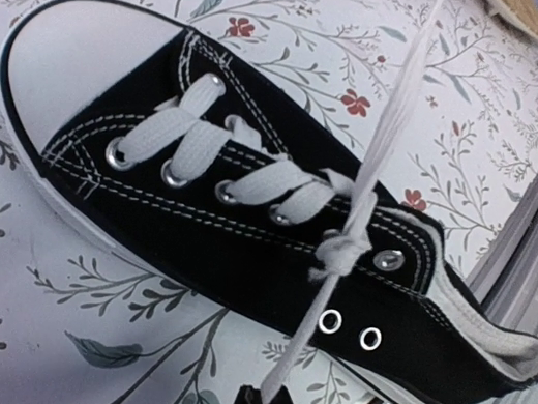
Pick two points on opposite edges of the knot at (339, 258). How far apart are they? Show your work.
True size ≈ 1.1 cm
Endpoints: (337, 236), (342, 276)
Size in pixels = sqrt((342 - 337)^2 + (276 - 236)^2) = 40 px
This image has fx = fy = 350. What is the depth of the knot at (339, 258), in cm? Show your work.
Depth = focal length * true size / size in pixels = 350 * 1.1 / 40 = 9.6 cm
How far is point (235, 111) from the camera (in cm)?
11.5
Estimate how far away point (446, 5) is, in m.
0.258
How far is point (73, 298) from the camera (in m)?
0.113
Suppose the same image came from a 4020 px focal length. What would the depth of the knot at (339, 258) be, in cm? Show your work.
Depth = focal length * true size / size in pixels = 4020 * 1.1 / 40 = 110.5 cm
